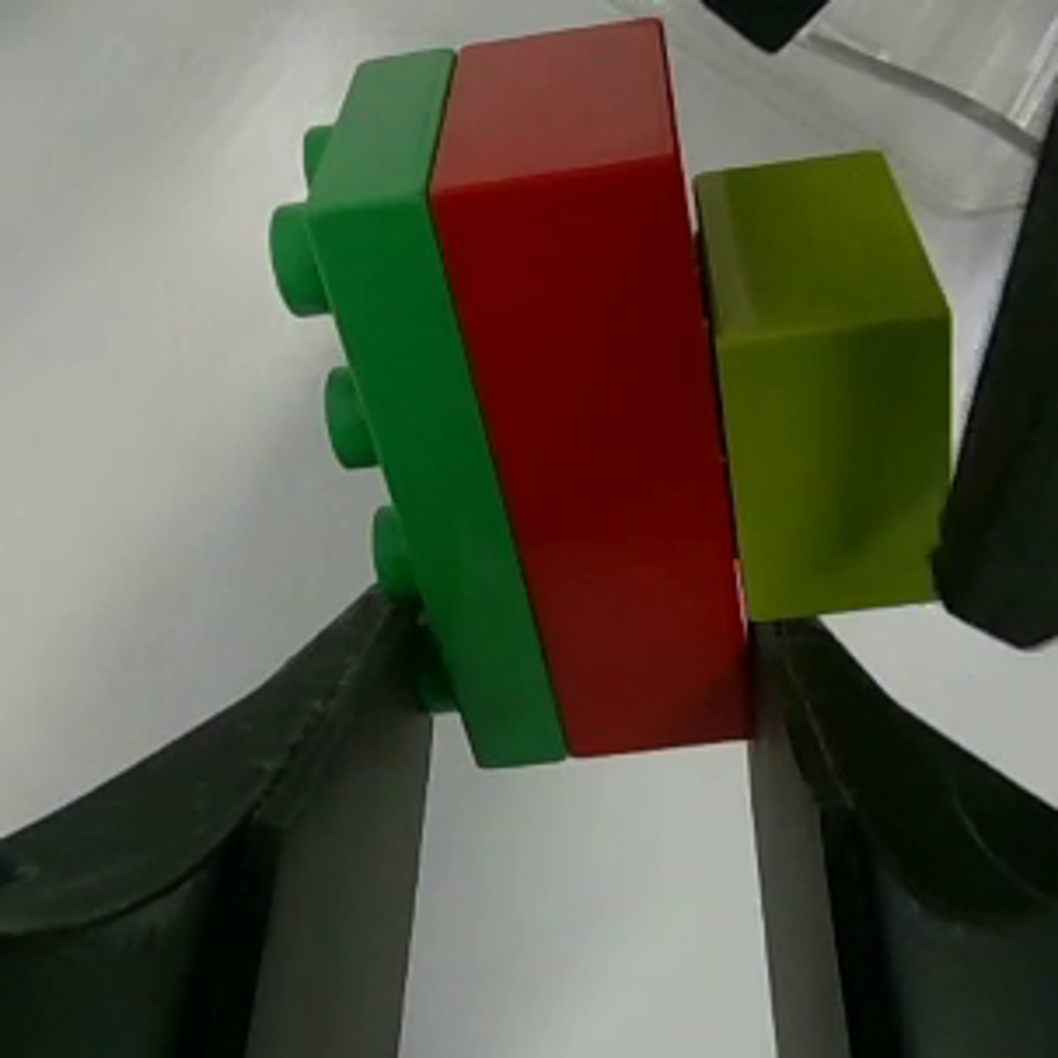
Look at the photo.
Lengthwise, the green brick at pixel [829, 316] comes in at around 0.042 metres.
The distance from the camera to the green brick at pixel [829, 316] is 0.110 metres.
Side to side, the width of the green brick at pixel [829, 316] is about 0.019 metres.
